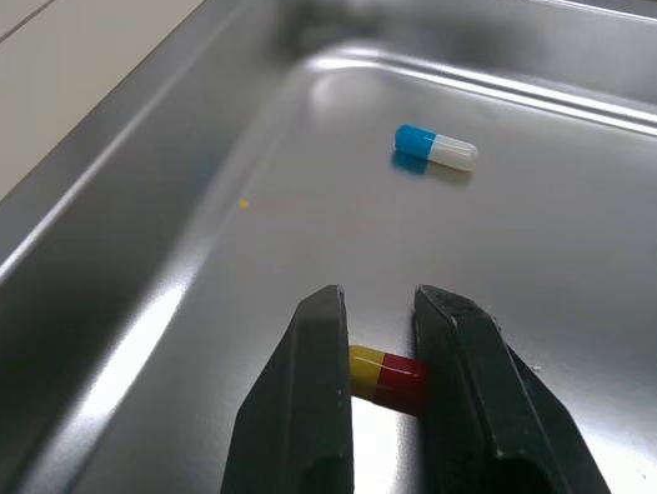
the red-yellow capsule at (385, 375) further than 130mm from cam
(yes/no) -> No.
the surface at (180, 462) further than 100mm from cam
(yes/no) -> No.
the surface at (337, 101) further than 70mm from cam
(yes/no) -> Yes.
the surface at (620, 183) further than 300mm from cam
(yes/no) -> No.
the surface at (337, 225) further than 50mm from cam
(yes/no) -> Yes.
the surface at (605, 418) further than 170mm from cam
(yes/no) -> No.
